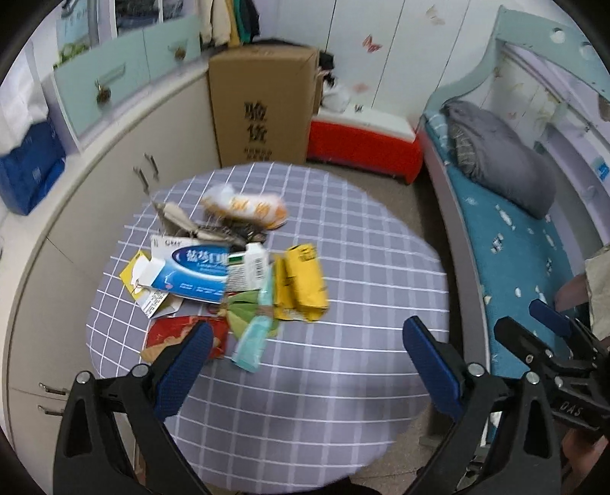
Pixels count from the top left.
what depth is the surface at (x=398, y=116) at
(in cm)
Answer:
139.5 centimeters, roughly.
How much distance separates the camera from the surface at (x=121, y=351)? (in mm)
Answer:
Somewhere near 242 millimeters.
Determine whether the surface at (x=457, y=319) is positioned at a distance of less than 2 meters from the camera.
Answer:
yep
